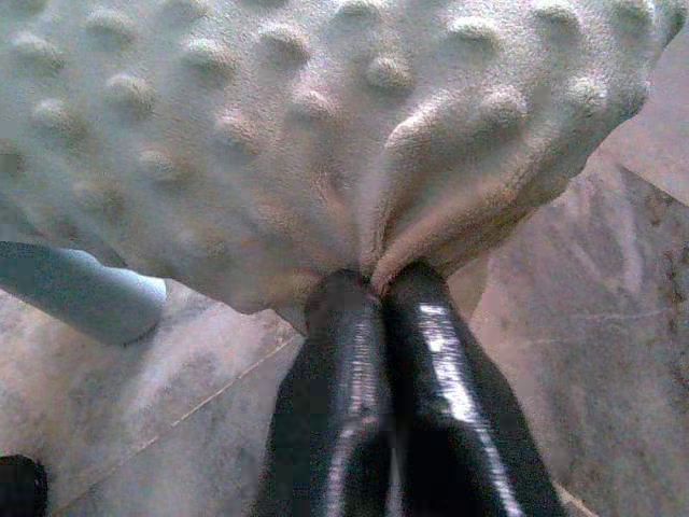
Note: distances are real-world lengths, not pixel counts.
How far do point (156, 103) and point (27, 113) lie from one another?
0.032 m

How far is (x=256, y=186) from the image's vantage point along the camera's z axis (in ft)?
0.304

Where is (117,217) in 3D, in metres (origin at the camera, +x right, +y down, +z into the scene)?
(-0.054, -0.009, 0.103)

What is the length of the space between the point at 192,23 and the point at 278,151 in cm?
3.3

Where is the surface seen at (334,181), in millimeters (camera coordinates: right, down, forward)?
(-3, -15, 92)

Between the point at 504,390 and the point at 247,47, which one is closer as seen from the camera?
the point at 504,390

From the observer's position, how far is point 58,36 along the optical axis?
9.7cm

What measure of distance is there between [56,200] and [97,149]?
1.9 centimetres

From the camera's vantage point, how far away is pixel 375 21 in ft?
0.285

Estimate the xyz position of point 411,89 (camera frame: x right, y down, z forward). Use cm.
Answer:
(1.3, -3.3, 8.7)

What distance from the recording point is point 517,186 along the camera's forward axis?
0.290ft

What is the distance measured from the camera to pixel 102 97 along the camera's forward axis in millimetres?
95

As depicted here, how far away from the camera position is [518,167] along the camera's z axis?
87 millimetres

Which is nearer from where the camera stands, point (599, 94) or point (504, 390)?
point (504, 390)

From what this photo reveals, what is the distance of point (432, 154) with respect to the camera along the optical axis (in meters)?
0.085

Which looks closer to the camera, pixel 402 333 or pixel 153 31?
pixel 402 333

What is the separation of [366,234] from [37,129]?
79 mm

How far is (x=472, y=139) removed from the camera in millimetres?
85

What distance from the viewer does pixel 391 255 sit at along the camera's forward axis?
0.280ft

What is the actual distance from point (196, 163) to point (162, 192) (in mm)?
11

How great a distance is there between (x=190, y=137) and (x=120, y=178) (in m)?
0.020
